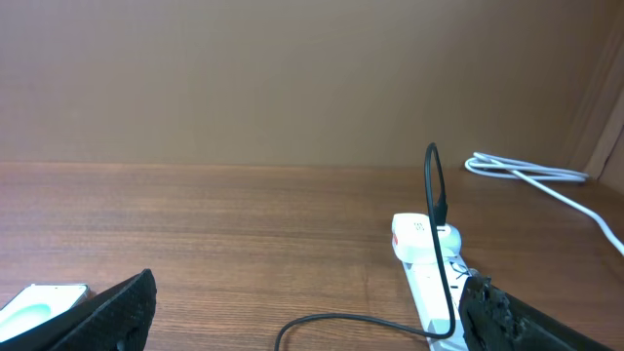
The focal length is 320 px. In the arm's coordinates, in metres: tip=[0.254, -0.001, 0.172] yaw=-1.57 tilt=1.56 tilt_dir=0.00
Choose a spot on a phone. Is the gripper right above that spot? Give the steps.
Phone: pixel (42, 301)
Spot straight below the gripper: below the image
Offset right in the image ≈ -0.266 m
Offset up in the image ≈ 0.157 m
Image right, in the arm's axes = (cos(yaw), sin(yaw)) = (cos(-1.57), sin(-1.57)) = (0.001, -1.000)
Image up, in the arm's axes = (-sin(yaw), cos(yaw)) = (1.000, 0.001)
Move = offset right × image right + offset up × image up = -0.266 × (0.001, -1.000) + 0.157 × (1.000, 0.001) = (0.157, 0.266) m
Goal = tip + move = (0.254, -0.001) + (0.157, 0.266) = (0.411, 0.265) m
Distance to move = √(0.157² + 0.266²) = 0.309 m
Lined up (within 0.02 m)? 0.309 ≥ 0.02, so no
